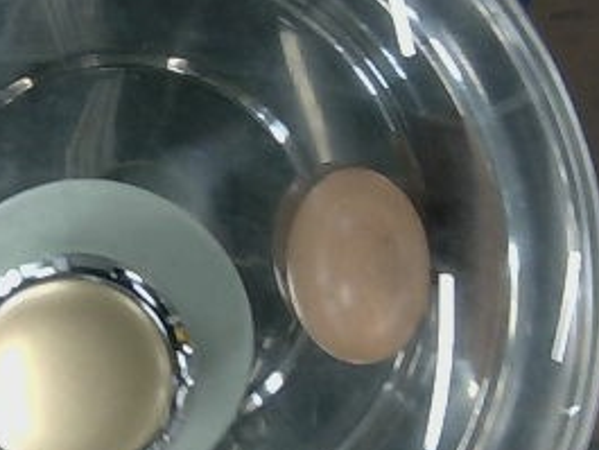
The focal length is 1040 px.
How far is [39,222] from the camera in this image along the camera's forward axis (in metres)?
0.194

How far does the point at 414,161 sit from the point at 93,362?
14.5 centimetres

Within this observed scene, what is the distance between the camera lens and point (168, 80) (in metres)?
0.324

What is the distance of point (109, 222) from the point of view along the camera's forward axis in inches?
7.70

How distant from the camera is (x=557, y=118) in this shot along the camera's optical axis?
0.242m

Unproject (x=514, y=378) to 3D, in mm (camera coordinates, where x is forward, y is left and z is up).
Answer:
(261, -52, -38)

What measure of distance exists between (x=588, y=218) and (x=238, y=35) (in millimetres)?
117

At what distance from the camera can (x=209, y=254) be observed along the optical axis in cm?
20.9

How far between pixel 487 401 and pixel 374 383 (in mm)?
50

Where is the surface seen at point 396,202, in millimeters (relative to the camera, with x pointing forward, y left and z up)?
(296, -27, 6)

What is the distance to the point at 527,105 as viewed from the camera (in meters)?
0.245

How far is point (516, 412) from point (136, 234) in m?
0.114

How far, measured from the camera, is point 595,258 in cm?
24.6

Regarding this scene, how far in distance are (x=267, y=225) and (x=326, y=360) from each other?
0.048m

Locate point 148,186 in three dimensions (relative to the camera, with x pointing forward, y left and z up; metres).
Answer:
(0.329, 0.048, 0.012)

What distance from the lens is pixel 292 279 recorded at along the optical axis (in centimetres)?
30.4

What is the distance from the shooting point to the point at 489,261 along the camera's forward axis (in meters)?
0.270
